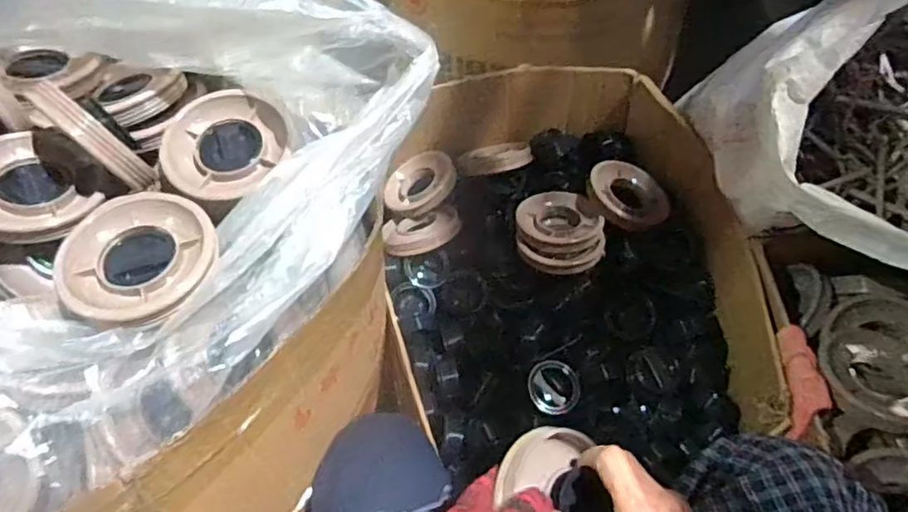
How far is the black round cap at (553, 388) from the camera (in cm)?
84.2
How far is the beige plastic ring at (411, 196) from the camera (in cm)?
102.4
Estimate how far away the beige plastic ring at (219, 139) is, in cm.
60.7
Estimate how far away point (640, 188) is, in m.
0.92
